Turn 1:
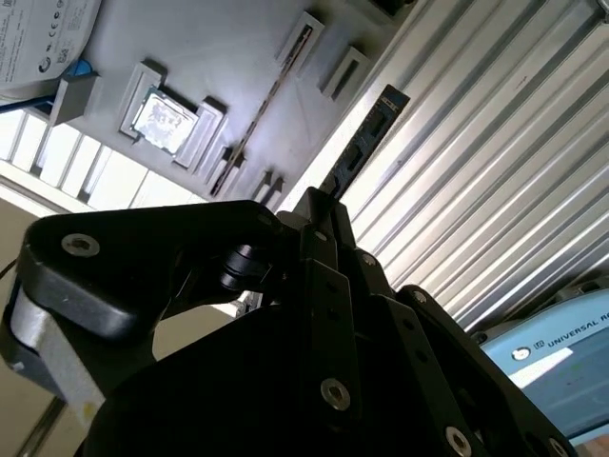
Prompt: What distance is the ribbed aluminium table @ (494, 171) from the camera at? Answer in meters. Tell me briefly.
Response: Approximately 0.306 m.

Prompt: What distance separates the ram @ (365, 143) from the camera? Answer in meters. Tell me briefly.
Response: Roughly 0.148 m.

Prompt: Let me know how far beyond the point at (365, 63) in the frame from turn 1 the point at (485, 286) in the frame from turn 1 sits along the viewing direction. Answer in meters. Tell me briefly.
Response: Around 0.125 m, I think.

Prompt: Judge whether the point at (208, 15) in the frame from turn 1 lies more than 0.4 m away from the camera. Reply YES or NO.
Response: NO

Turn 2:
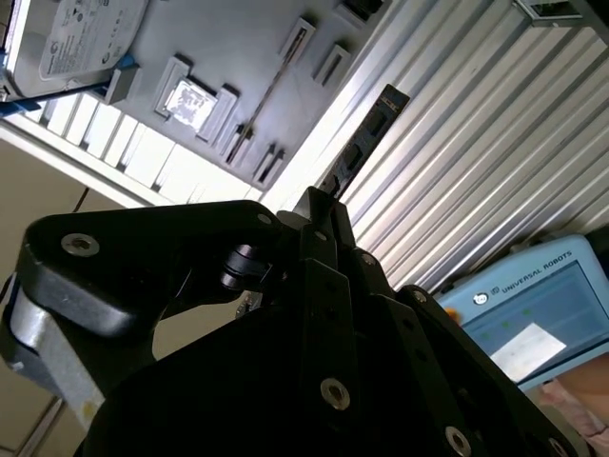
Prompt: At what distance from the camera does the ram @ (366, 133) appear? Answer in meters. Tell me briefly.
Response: Depth: 0.149 m.

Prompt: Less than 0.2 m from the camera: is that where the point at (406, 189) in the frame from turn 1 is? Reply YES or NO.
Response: NO

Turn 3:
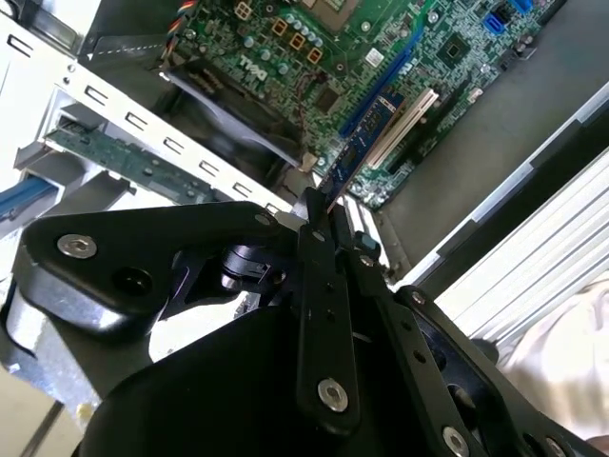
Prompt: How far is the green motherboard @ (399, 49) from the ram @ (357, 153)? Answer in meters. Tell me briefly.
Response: Approximately 0.221 m.

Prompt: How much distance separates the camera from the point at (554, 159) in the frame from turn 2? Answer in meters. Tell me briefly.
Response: It's about 0.387 m away.

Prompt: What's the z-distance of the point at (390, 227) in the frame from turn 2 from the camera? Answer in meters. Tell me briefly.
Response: Somewhere near 0.424 m.

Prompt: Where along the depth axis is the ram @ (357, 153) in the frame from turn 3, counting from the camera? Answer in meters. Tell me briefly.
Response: The camera is 0.154 m from the ram @ (357, 153) in the frame from turn 3.

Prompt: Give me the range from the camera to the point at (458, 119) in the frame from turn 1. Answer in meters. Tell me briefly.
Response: It's roughly 0.285 m from the lens.

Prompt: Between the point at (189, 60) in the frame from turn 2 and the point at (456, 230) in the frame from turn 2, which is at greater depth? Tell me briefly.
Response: The farther one is the point at (456, 230) in the frame from turn 2.

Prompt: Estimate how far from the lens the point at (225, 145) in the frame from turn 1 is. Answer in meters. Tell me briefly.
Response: I'd say 0.286 m.

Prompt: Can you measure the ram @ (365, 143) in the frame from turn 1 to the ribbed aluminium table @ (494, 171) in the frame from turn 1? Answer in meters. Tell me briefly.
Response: It's about 0.206 m.

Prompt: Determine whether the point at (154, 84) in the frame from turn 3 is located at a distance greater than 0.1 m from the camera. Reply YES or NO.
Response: YES

